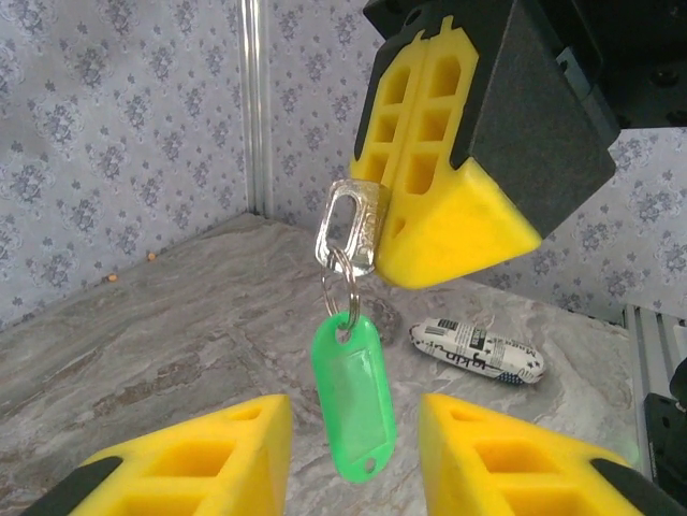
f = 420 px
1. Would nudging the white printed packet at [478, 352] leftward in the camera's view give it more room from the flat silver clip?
no
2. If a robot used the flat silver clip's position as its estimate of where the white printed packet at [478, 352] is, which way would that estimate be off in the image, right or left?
left
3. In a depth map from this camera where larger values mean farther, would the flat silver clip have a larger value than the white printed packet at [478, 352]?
no
